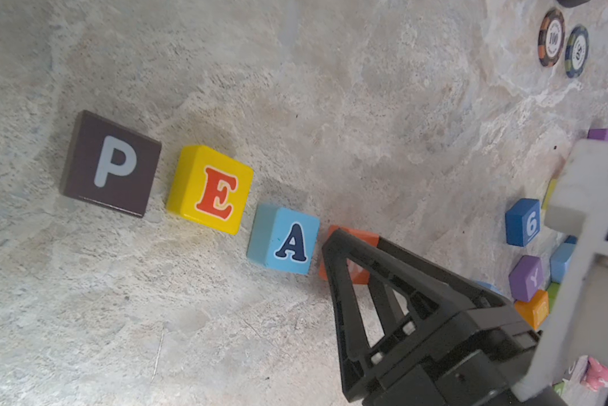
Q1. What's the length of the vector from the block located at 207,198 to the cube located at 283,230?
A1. 4 cm

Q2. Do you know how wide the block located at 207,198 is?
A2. 3 cm

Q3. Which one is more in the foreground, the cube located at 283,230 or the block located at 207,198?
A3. The block

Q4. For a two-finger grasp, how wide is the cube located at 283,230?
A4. 3 cm

